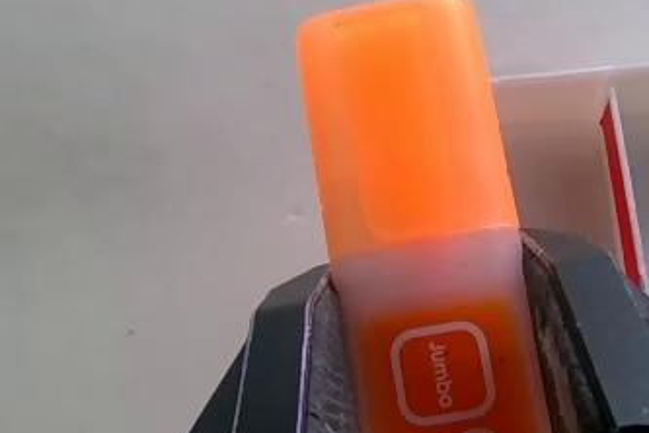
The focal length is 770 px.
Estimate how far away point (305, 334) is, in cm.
8.2
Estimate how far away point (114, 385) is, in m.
0.14
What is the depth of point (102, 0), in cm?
18.6
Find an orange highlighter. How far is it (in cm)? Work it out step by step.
Location: (406, 110)
Endpoints: (343, 310), (523, 285)
Size in the image = sqrt((523 - 343)^2 + (310 - 285)^2) = 182 px
Physical size ≈ 2.2 cm
Distance = focal length * physical size / size in the image = 770 * 2.2 / 182 = 9.3 cm
